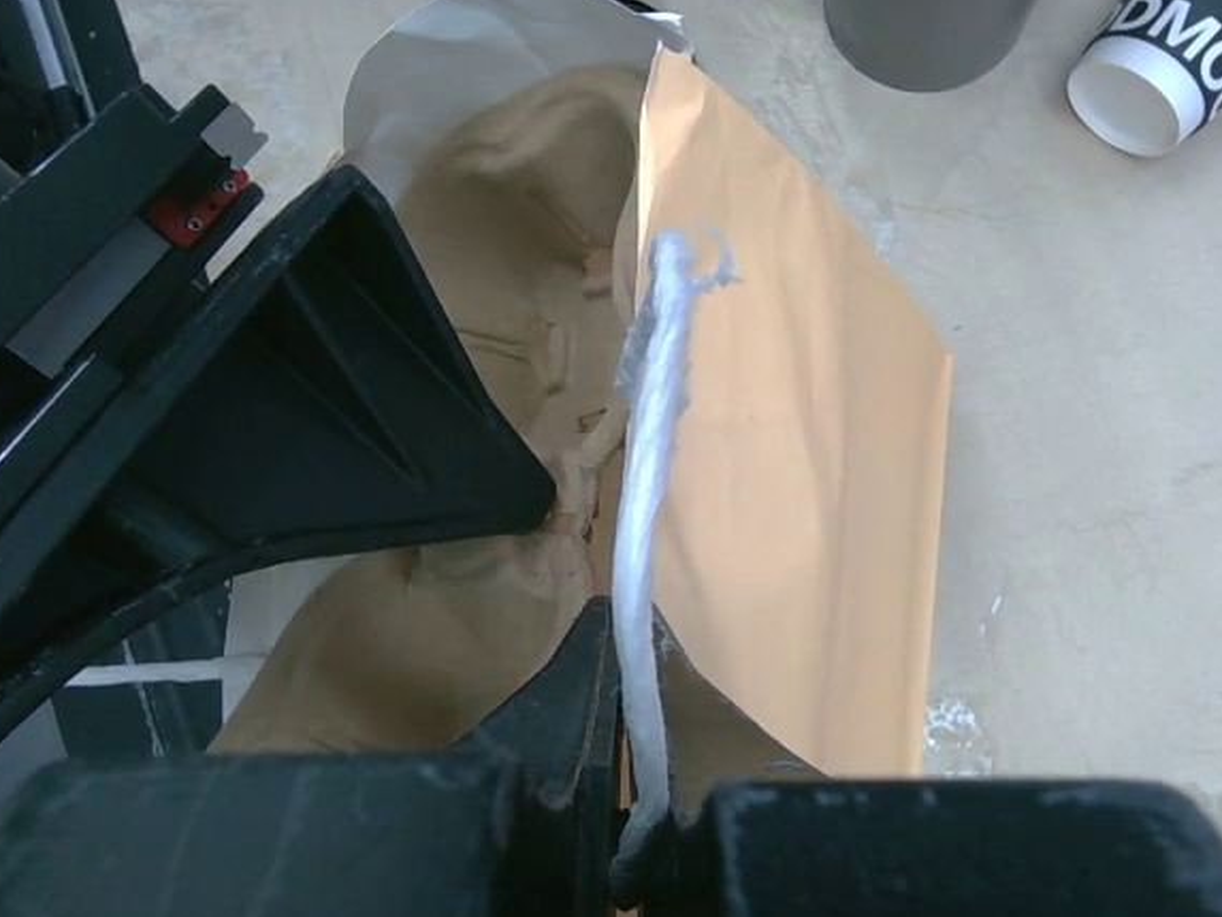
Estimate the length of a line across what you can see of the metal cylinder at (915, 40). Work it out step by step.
Real size ≈ 8.8 cm
Edges: (834, 40), (1014, 40)
Apparent size = 1014 − 834 = 180 px
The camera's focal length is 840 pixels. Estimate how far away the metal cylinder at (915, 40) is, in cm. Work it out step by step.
Depth = focal length × real size / apparent size = 840 × 8.8 / 180 = 41.1 cm
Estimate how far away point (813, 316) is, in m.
0.206
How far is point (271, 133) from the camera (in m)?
0.463
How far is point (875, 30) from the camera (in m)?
0.407
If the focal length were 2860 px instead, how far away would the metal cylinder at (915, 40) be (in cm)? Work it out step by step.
Depth = focal length × real size / apparent size = 2860 × 8.8 / 180 = 139.8 cm
